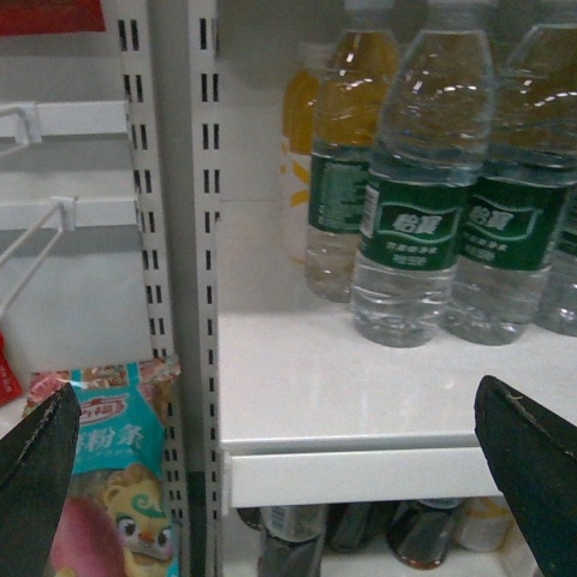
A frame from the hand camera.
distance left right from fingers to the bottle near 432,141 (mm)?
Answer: 105 mm to the right
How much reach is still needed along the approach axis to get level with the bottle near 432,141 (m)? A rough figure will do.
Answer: approximately 0.20 m
